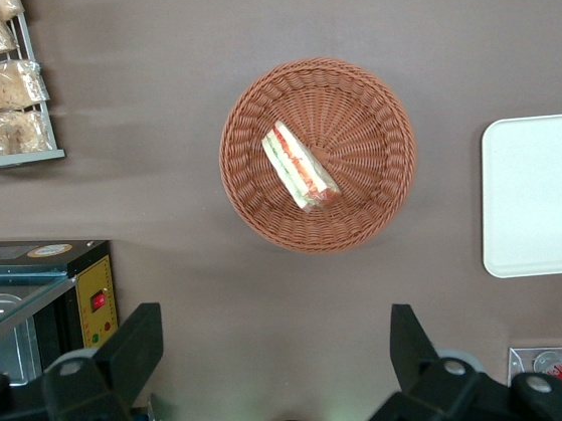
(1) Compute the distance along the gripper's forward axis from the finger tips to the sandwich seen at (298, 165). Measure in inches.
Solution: 15.3 in
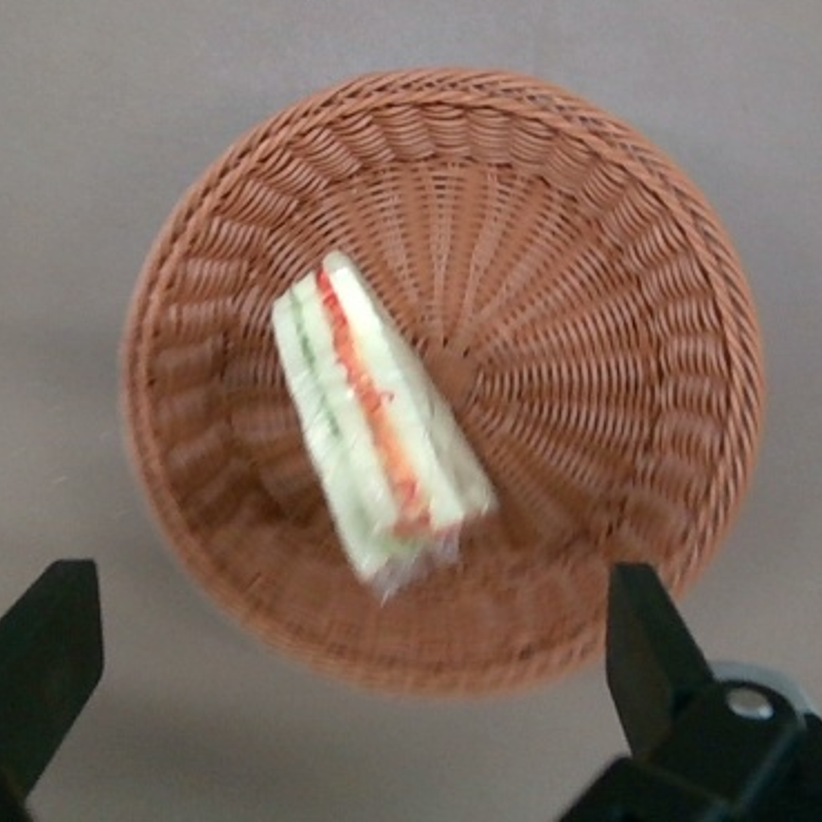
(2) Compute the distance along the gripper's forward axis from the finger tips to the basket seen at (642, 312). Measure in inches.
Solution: 10.6 in
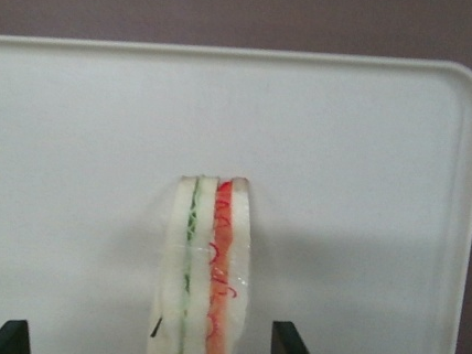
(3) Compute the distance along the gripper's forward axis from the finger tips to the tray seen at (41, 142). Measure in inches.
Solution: 5.8 in
